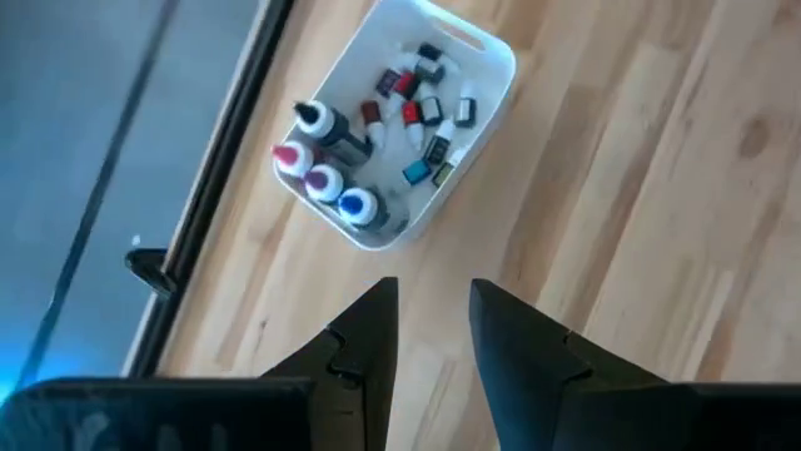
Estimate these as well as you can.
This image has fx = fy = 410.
required jaw opening for the food coloring bottles - 32 millimeters
